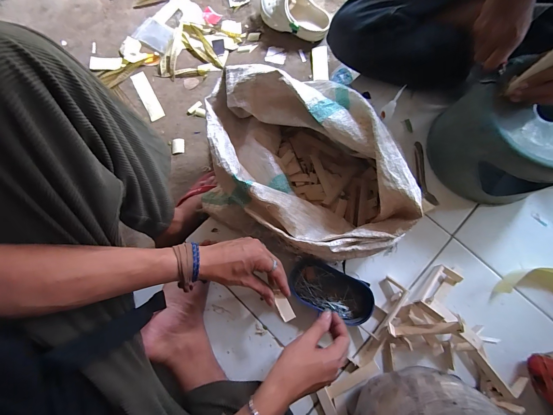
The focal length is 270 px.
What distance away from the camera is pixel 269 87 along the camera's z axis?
0.52m

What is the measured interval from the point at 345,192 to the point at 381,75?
1.020ft

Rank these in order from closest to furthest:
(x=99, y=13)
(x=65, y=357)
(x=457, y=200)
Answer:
(x=65, y=357) < (x=457, y=200) < (x=99, y=13)

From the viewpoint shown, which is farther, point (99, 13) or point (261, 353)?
point (99, 13)

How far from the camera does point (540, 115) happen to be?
1.540 ft

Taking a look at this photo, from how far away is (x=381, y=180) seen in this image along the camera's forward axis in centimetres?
41.9

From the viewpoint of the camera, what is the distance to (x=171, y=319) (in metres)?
0.47

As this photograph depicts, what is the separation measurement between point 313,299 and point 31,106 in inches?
19.63

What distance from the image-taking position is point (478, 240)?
1.872ft

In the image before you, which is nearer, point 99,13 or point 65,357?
point 65,357

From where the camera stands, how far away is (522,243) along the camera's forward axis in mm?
574

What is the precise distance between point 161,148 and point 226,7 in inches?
26.70

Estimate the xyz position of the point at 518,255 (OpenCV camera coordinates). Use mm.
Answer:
(502, 99, 569)

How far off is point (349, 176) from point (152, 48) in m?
0.77

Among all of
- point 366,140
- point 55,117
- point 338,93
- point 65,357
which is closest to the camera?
point 55,117

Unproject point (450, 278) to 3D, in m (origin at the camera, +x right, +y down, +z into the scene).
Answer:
(0.344, 0.141, 0.542)

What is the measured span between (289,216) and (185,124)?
51.0 cm

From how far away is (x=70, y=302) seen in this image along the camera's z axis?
312 mm

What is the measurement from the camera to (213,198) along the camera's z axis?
606 millimetres

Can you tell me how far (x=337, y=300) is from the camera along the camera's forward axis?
1.773ft

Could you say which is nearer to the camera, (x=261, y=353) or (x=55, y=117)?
(x=55, y=117)

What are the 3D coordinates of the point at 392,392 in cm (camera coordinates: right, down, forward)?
(17.4, 27.8, 41.2)

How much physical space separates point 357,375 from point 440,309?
0.621 ft
